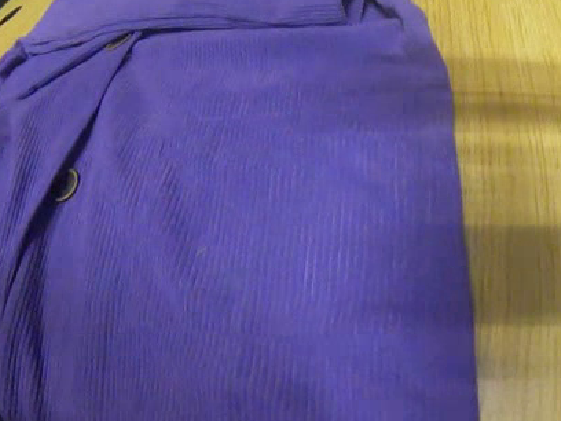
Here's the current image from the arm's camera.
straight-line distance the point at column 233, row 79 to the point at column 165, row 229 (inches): 3.5
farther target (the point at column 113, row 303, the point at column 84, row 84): point at column 84, row 84
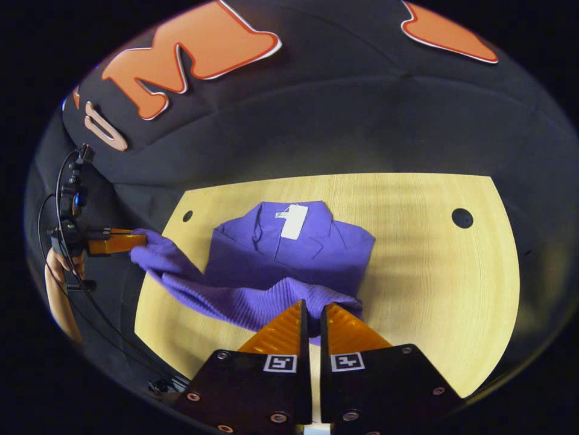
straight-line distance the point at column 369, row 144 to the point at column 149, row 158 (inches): 25.8
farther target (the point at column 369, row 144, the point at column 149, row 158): point at column 149, row 158
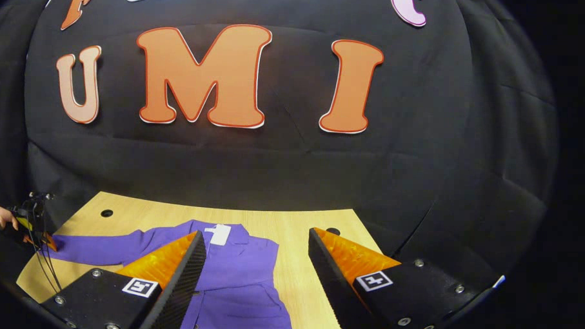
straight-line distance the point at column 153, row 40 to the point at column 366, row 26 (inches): 22.5
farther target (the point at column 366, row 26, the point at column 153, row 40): point at column 366, row 26
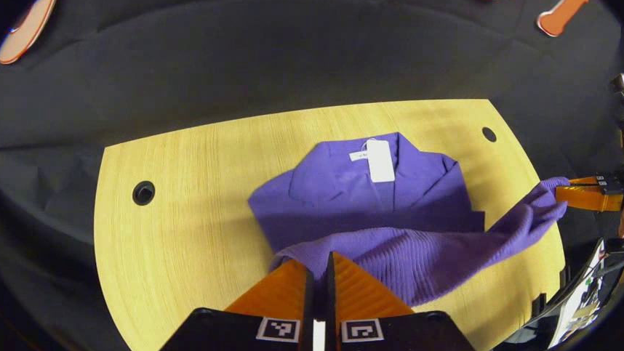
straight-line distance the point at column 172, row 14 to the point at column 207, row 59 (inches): 3.9
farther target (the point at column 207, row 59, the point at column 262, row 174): point at column 262, row 174
